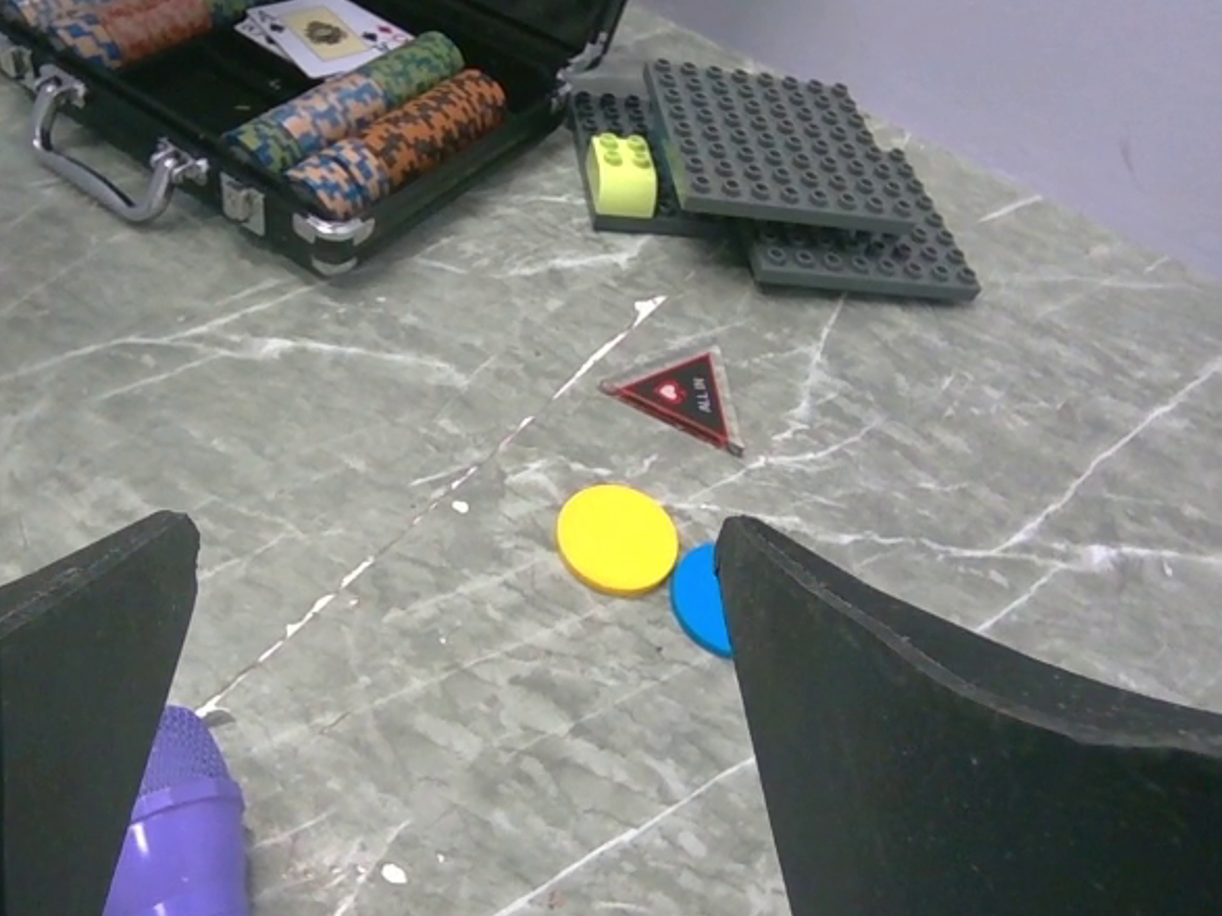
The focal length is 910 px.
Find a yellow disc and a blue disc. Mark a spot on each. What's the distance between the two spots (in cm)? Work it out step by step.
Yellow disc: at (615, 525), depth ~ 37.2 cm
Blue disc: at (700, 615), depth ~ 34.9 cm
Difference across the image ~ 4.4 cm
Depth difference = 37.2 - 34.9 = 2.3 cm
Straight-line distance = sqrt(difference across the image**2 + depth difference**2) = sqrt(4.4**2 + 2.3**2) = 5.0 cm
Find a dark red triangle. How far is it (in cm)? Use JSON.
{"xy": [675, 390], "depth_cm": 42.7}
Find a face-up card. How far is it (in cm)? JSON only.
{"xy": [332, 36], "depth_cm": 55.3}
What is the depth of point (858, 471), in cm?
41.2
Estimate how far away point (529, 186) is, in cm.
52.4
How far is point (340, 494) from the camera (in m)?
0.372
